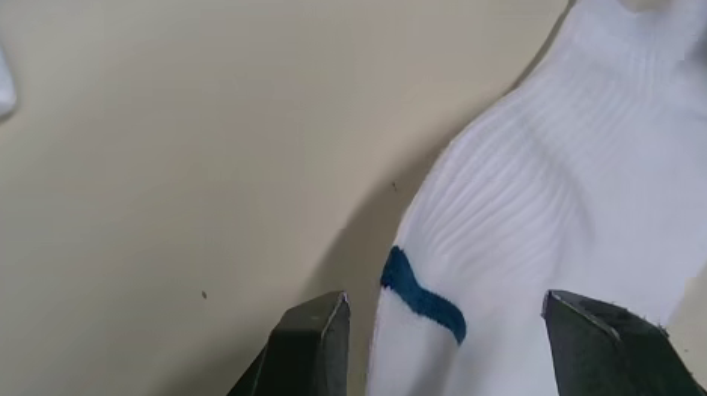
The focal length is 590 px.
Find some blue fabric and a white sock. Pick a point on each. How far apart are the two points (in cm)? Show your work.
Blue fabric: at (400, 279), depth ≈ 11.5 cm
White sock: at (608, 176), depth ≈ 17.7 cm
Difference across the image ≈ 6.9 cm
Depth difference = 17.7 - 11.5 = 6.2 cm
Straight-line distance = √(difference across the image² + depth difference²) = √(6.9² + 6.2²) = 9.3 cm
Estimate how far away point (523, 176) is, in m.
0.15
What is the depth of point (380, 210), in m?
0.14
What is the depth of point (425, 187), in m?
0.13
